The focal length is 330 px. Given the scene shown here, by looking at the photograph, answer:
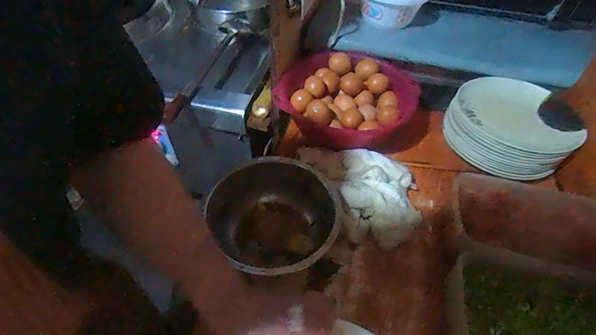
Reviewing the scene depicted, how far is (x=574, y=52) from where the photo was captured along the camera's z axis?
69.4 cm

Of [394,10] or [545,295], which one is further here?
[394,10]

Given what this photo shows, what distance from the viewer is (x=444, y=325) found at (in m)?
0.45

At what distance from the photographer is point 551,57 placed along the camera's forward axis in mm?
718

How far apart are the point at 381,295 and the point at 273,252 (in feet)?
0.61

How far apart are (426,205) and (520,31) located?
49.7cm

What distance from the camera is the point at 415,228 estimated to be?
0.55 metres

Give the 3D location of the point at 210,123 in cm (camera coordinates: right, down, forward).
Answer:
(-22.0, -11.2, 82.8)

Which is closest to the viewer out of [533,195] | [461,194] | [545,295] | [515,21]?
[545,295]

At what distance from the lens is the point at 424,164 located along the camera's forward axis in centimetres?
66.1

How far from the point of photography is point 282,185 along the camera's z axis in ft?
1.86

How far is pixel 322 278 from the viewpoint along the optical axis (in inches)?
19.60

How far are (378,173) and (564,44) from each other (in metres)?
0.53

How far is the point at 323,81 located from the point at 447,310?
0.46 m

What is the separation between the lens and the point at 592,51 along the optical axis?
2.263ft

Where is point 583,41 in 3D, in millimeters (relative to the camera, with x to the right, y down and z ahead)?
(594, -261, 682)

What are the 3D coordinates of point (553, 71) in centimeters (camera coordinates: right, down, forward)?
(56.0, -21.2, 72.0)

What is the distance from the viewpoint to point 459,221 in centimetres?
54.7

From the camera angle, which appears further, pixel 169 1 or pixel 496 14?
pixel 169 1

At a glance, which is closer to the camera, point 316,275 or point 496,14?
point 316,275

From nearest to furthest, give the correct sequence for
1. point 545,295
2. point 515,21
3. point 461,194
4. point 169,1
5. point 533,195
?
point 545,295 → point 533,195 → point 461,194 → point 515,21 → point 169,1

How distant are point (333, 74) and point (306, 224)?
34.6 centimetres

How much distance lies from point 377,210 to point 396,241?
0.197 ft
